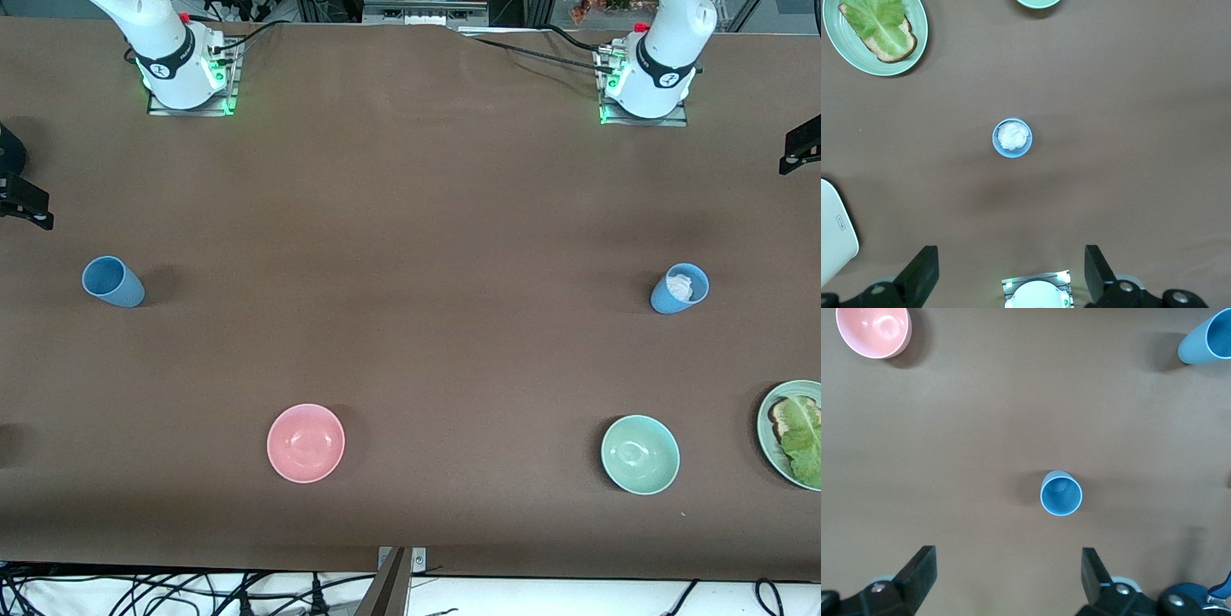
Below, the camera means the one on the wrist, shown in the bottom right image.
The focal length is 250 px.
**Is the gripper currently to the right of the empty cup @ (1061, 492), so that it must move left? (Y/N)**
N

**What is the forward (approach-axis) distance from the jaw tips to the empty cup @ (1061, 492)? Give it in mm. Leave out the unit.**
391

